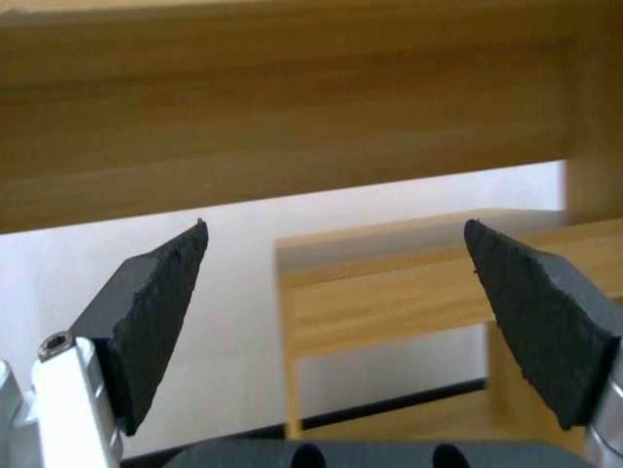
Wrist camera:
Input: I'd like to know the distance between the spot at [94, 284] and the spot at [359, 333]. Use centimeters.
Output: 70.6 centimeters
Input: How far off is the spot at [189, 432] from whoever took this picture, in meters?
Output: 0.787 meters
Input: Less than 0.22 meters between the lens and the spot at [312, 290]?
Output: nope
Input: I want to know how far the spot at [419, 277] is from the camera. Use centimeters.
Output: 31.4 centimeters
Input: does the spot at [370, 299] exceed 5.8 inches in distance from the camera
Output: yep
